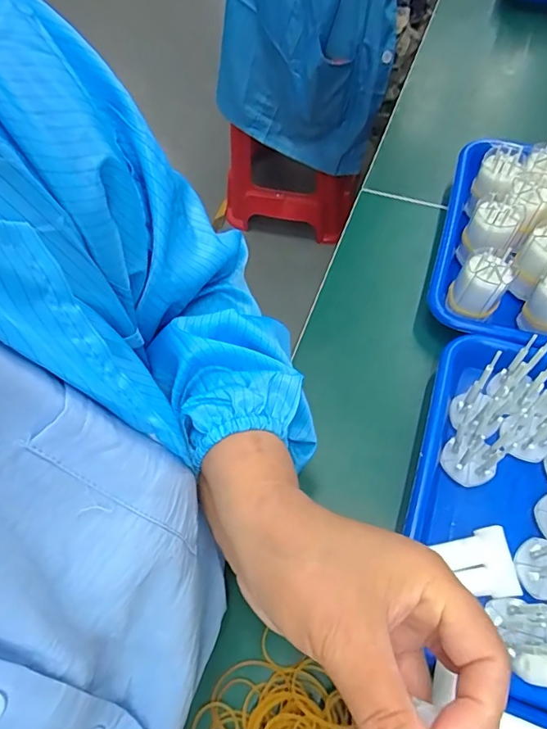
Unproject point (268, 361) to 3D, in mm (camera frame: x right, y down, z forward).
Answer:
(-3, -1, 288)

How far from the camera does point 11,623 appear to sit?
17.4 cm

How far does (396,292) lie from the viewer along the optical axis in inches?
17.64

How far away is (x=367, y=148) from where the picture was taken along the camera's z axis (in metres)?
1.236

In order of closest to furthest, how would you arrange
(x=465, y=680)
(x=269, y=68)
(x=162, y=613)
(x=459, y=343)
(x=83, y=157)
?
(x=465, y=680) < (x=83, y=157) < (x=162, y=613) < (x=459, y=343) < (x=269, y=68)

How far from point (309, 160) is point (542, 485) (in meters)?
1.119

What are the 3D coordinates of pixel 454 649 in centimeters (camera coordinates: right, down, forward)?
(7.2, 11.4, 18.3)

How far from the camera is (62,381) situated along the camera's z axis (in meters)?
0.186

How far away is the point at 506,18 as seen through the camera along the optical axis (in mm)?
708

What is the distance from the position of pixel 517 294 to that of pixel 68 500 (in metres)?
0.403

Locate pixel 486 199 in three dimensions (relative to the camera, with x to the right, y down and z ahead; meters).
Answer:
(0.183, -0.140, 0.415)

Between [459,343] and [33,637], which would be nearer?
[33,637]

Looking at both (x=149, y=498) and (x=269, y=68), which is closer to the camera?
(x=149, y=498)

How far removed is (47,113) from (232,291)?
0.157 meters

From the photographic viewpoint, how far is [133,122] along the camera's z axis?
25.1 cm

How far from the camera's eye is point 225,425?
0.260 meters

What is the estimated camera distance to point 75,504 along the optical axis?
0.194m

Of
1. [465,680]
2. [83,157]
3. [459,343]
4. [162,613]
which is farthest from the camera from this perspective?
[459,343]

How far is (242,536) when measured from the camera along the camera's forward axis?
8.42 inches

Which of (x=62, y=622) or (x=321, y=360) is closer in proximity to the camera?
(x=62, y=622)

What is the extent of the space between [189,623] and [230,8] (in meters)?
1.258

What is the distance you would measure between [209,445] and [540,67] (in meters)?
0.814

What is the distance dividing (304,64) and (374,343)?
33.75 inches
